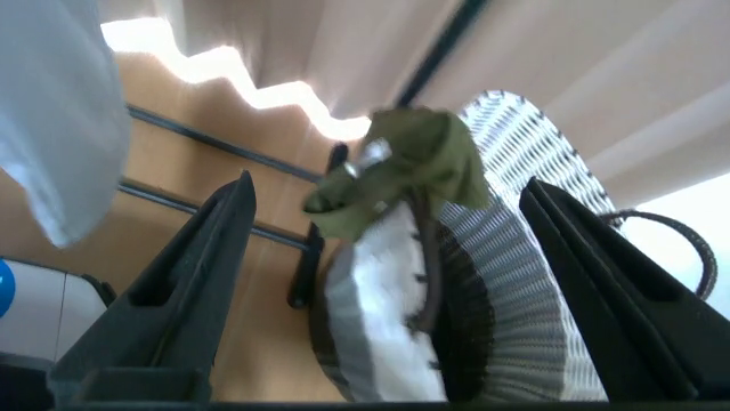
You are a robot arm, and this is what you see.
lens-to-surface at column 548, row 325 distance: 22.4 inches.
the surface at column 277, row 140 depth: 31.5 inches.
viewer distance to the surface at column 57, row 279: 16.5 inches.
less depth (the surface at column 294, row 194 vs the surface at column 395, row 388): The surface at column 395, row 388.
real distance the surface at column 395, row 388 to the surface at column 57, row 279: 15.7 inches.
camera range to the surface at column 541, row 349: 22.6 inches.
